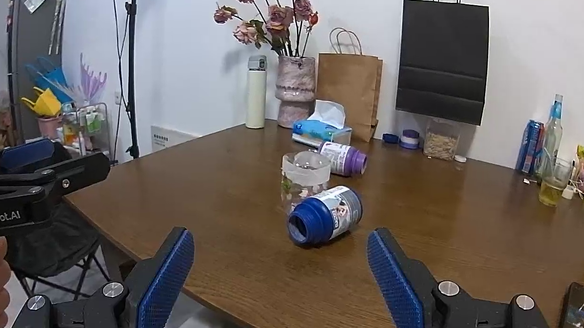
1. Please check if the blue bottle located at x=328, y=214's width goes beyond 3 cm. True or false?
True.
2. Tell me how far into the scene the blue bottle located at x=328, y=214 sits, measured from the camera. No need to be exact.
Roughly 35 cm.
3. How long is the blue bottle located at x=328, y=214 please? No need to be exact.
It's about 11 cm long.
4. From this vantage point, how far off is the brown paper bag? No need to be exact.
Maybe 88 cm.
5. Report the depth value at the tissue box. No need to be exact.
Looks like 77 cm.
